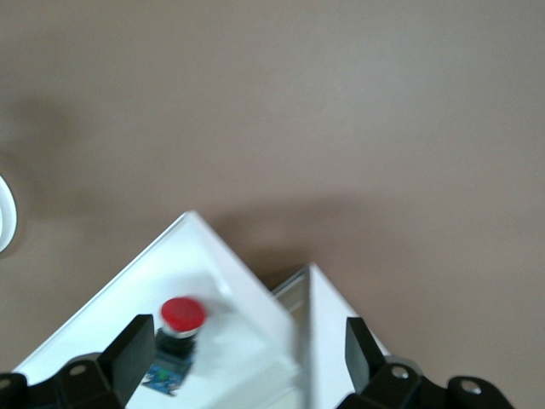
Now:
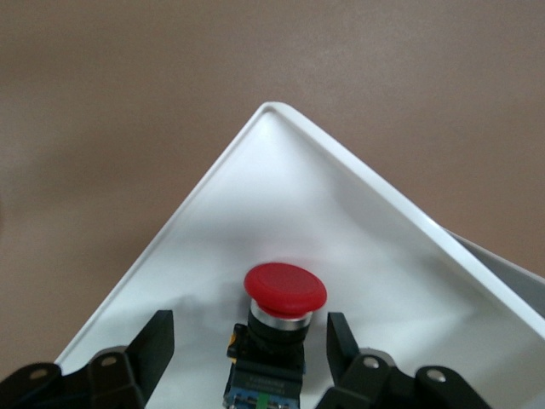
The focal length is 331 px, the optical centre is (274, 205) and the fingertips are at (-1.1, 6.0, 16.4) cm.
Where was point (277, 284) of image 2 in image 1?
[176, 312]
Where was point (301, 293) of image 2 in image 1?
[189, 319]
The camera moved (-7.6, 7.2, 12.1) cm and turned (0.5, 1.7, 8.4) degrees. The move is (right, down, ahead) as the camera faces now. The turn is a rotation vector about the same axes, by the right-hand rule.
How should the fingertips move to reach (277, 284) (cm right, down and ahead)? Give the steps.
In image 1: (176, 312)
Lens distortion: small
With the camera's turn undone = (176, 312) rotated by (-0.5, -1.7, -8.4) degrees = (182, 330)
Shift in x = 182 − 277 = -95 px
Pixels from centre = 182 − 274 = -92 px
Depth = (focal length × move right − pixels from centre × move ahead) / shift = (331 × (-7.6) − (-92) × 12.1) / (-95) = (-2515.6 − (-1113.2)) / (-95) = -1402.4 / (-95) = 14.8 cm
Right of the camera = (x − centre x) × depth / focal length = (277 − 274) × 14.8 / 331 = 0.1 cm
Down from the camera = (y − centre y) × depth / focal length = (284 − 205) × 14.8 / 331 = 3.5 cm
Offset = (right, down, depth) − fingertips = (0.1, 3.5, 14.8) − (-1.1, 6.0, 16.4) = (1.2, -2.5, -1.6) cm
Between the fingers? no
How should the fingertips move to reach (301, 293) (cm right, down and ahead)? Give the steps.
In image 1: (189, 319)
Lens distortion: small
With the camera's turn undone = (189, 319) rotated by (-0.5, -1.7, -8.4) degrees = (196, 335)
Shift in x = 196 − 301 = -105 px
Pixels from centre = 196 − 274 = -78 px
Depth = (focal length × move right − pixels from centre × move ahead) / shift = (331 × (-7.6) − (-78) × 12.1) / (-105) = (-2515.6 − (-943.8)) / (-105) = -1571.8 / (-105) = 15.0 cm
Right of the camera = (x − centre x) × depth / focal length = (301 − 274) × 15.0 / 331 = 1.2 cm
Down from the camera = (y − centre y) × depth / focal length = (293 − 205) × 15.0 / 331 = 4.0 cm
Offset = (right, down, depth) − fingertips = (1.2, 4.0, 15.0) − (-1.1, 6.0, 16.4) = (2.3, -2.0, -1.4) cm
Between the fingers? no
